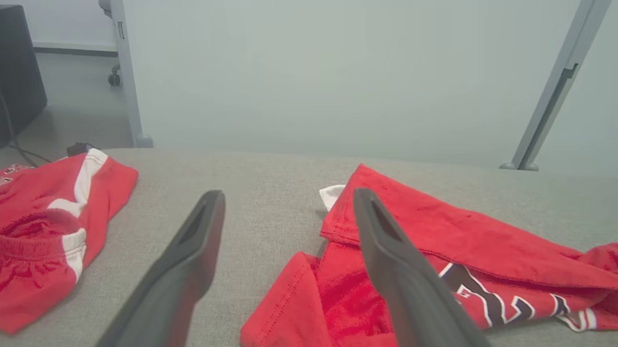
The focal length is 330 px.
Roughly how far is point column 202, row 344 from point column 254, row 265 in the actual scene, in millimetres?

Roughly 81mm.

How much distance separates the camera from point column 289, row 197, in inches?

Roughly 15.6in.

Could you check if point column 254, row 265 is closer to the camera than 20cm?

No.

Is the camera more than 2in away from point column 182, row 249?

Yes.

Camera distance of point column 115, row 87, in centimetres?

Roughly 202.7cm.

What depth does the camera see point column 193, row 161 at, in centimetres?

Roughly 46.8cm.

